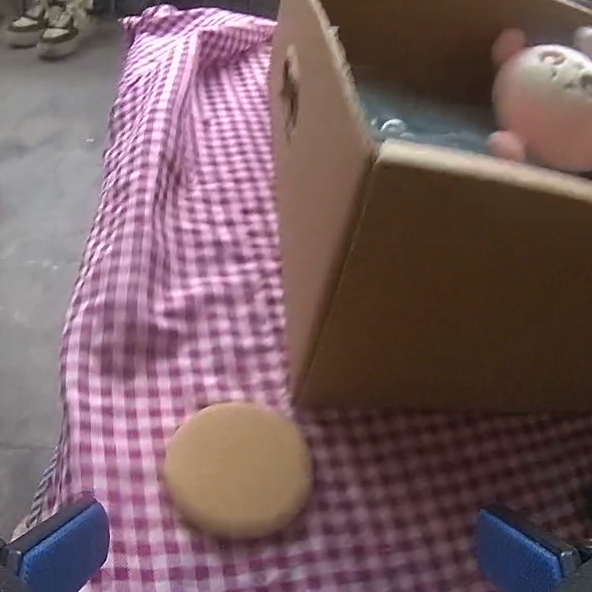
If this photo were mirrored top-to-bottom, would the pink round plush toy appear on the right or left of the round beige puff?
right

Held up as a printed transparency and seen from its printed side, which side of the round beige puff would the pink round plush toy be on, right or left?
right

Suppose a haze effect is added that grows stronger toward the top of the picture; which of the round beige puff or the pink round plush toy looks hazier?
the pink round plush toy

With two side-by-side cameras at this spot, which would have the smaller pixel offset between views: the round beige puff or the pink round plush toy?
the pink round plush toy

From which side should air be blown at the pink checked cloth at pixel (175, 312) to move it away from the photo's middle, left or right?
right

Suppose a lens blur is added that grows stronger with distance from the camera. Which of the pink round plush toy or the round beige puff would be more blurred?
the pink round plush toy

